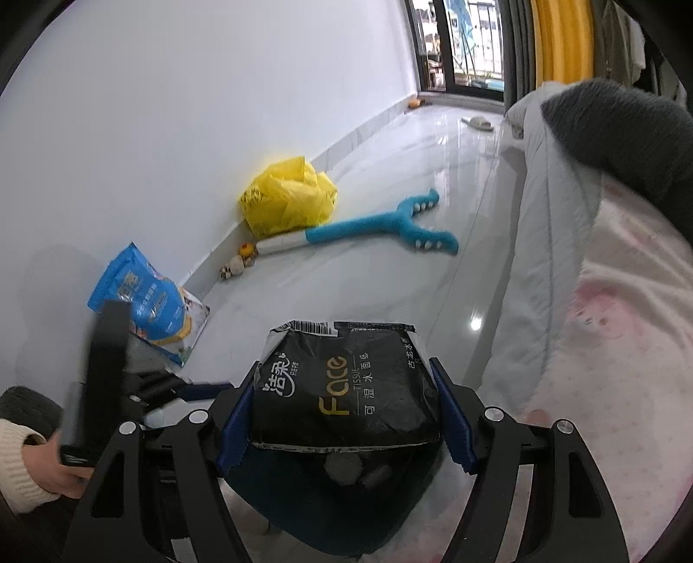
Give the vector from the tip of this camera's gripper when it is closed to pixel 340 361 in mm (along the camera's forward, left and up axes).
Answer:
(-27, 3, 9)

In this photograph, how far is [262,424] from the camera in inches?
3.27

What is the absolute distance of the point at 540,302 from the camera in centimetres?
19.2

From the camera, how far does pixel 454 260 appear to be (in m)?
0.689

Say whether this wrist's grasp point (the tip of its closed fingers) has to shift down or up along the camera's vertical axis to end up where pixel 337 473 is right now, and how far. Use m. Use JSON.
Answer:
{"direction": "down", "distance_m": 0.307}

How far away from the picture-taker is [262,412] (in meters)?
0.085

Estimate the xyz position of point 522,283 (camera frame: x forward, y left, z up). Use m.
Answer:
(0.262, -0.206, 0.010)

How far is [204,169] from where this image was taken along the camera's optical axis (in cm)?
68.1

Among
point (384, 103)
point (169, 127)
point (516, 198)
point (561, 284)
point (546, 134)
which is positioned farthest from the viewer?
point (384, 103)

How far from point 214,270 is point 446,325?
2.444ft

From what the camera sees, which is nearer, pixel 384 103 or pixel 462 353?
pixel 462 353

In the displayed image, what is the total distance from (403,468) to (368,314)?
36.8 centimetres

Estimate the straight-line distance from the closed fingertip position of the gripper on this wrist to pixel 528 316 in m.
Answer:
0.184

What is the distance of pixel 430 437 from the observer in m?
0.083

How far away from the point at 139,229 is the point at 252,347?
0.478m

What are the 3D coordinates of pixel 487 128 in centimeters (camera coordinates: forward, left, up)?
(117.5, -82.7, 95.1)

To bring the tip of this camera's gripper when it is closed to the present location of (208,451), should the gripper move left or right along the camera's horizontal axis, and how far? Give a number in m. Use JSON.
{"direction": "left", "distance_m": 0.041}

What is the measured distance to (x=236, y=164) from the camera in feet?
2.527

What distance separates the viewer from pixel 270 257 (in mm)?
860

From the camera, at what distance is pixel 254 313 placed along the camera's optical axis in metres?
0.731

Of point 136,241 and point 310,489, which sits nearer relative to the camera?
point 310,489

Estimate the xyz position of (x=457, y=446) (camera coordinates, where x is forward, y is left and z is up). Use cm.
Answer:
(7.0, -3.6, -5.0)

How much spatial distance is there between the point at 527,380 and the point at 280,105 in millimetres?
1072

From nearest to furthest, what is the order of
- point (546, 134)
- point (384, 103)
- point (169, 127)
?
point (546, 134)
point (169, 127)
point (384, 103)

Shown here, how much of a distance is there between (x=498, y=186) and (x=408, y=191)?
0.364m

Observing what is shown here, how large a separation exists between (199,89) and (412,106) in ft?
5.205

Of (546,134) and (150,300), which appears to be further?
(150,300)
